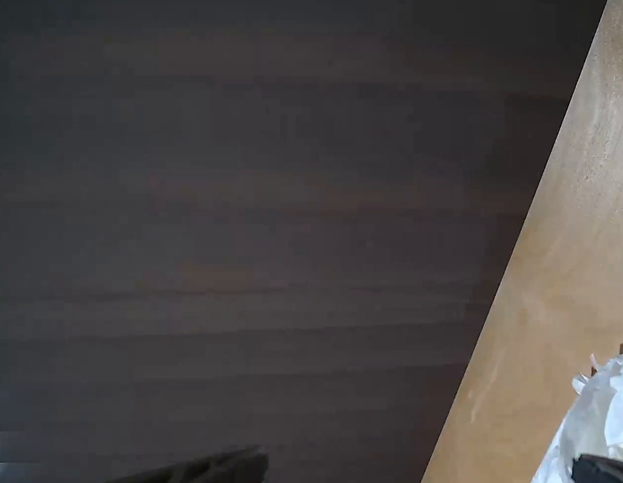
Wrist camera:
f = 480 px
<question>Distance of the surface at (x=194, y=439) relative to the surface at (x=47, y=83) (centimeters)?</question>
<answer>110.2 cm</answer>
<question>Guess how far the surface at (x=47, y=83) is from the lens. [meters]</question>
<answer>0.789 m</answer>
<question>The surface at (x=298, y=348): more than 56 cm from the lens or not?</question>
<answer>yep</answer>
